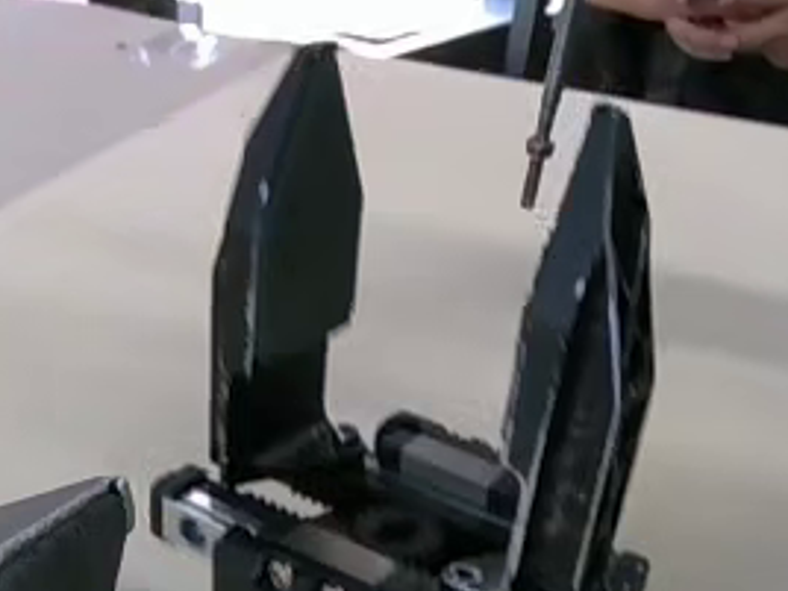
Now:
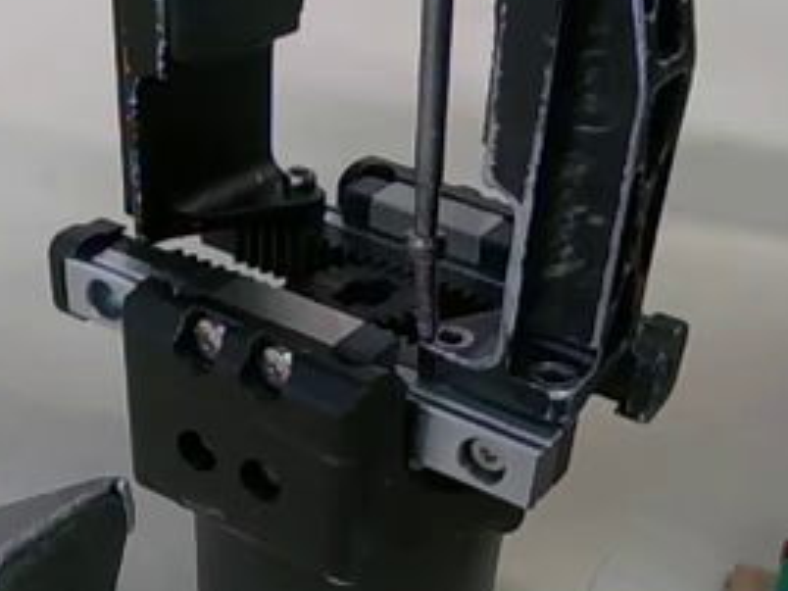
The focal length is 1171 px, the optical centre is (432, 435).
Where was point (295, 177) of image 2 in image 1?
[343, 434]
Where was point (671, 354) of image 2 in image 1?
[635, 588]
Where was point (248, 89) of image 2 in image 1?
[309, 369]
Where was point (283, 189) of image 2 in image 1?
[334, 444]
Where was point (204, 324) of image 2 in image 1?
[275, 565]
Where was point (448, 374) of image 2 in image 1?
out of view
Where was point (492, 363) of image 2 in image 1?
out of view
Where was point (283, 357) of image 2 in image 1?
out of view
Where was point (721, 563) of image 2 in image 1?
out of view
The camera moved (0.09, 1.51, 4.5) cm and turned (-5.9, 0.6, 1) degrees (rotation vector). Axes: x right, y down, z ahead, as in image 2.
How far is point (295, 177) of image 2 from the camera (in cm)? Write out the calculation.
In image 1: (343, 434)
Lens distortion: small
With the camera's turn undone = (343, 434) rotated by (5.9, -0.6, -1) degrees = (329, 315)
Parallax in y = 315 - 177 = 138 px
Pixels from centre = 315 - 435 = -120 px
Depth = (focal length * move down - pixels from centre * move ahead) / parallax = (1171 * 1.51 - (-120) * 4.5) / 138 = (1768.21 - (-540)) / 138 = 2308.21 / 138 = 16.7 cm
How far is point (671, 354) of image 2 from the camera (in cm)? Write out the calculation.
In image 1: (635, 588)
Lens distortion: small
With the camera's turn undone = (635, 588) rotated by (5.9, -0.6, -1) degrees = (622, 463)
Parallax in y = 463 - 354 = 109 px
Pixels from centre = 463 - 435 = 28 px
Depth = (focal length * move down - pixels from centre * move ahead) / parallax = (1171 * 1.51 - 28 * 4.5) / 109 = (1768.21 - 126) / 109 = 1642.21 / 109 = 15.1 cm
